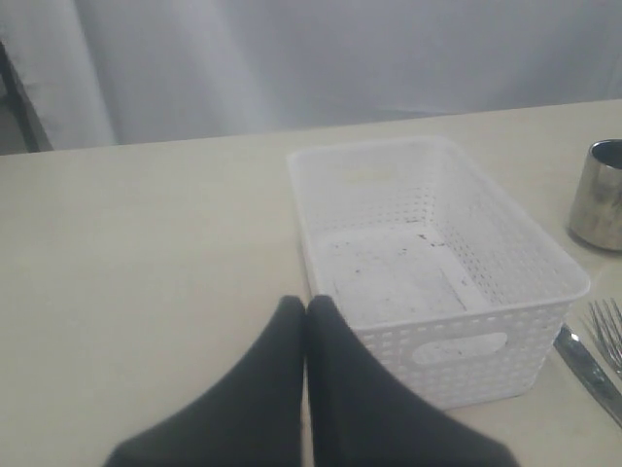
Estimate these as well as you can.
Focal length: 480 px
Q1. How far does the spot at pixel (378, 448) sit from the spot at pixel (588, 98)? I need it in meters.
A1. I get 1.141 m.

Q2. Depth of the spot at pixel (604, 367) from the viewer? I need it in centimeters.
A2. The depth is 31.6 cm.

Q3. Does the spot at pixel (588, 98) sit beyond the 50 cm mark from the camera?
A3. Yes

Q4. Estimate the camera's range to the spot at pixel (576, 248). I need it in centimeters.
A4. The spot at pixel (576, 248) sits about 42.6 cm away.

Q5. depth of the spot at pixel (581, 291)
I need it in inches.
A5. That's 9.9 in.

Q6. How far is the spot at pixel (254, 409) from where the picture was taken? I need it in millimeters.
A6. That's 66 mm.

